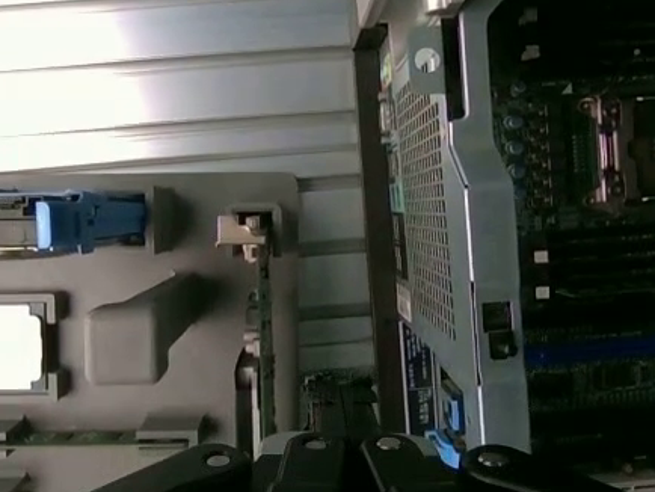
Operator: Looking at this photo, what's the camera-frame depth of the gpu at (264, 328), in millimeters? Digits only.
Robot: 299
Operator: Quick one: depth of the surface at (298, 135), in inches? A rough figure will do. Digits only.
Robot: 14
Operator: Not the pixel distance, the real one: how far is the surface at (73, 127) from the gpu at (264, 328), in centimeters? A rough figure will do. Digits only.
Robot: 18
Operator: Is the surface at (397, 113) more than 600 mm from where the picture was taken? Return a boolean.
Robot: False
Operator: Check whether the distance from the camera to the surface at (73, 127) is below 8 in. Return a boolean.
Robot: False
